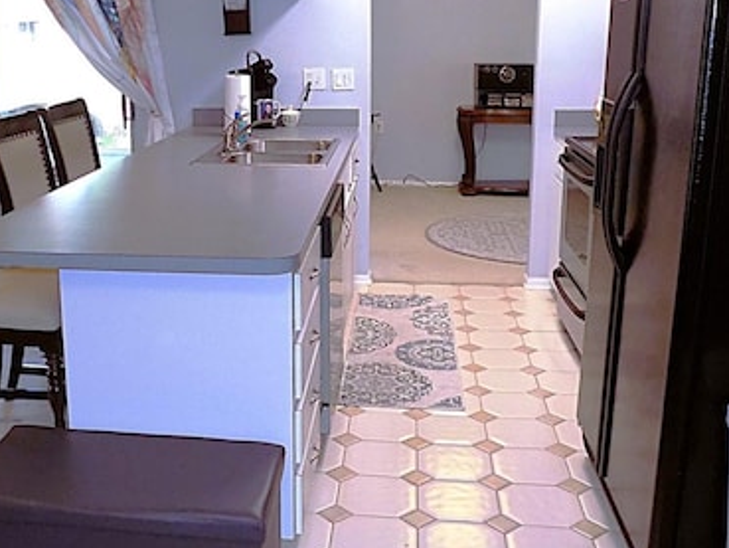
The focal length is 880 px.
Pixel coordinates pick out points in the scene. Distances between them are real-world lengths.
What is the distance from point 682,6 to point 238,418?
1.37 meters

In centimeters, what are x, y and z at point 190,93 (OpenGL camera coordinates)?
(-89, 93, -440)

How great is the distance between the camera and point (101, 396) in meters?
2.12

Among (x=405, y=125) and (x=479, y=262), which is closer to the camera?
(x=479, y=262)

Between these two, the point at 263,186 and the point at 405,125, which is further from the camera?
the point at 405,125

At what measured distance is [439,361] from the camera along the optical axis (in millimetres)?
3675

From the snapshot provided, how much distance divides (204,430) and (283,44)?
8.76ft

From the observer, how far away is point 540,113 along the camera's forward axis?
4.40 meters

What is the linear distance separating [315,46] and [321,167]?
147cm

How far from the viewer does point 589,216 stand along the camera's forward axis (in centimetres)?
327

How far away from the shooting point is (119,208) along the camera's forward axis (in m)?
2.37

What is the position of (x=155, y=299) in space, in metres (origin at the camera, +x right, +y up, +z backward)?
(-0.49, -0.06, -2.03)

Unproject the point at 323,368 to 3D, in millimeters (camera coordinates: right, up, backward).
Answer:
(-131, -291, -2738)

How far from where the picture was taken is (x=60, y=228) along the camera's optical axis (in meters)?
2.13

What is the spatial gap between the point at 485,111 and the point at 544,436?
4.06m

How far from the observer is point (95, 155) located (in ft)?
12.0

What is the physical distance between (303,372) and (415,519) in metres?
0.63

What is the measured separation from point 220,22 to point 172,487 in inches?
117

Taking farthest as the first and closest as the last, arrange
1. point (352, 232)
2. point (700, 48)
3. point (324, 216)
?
point (352, 232), point (324, 216), point (700, 48)

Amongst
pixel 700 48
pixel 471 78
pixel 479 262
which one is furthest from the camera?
pixel 471 78

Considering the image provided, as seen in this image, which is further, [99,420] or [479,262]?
[479,262]

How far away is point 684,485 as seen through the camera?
2083 mm

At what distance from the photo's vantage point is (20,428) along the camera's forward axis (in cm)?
210
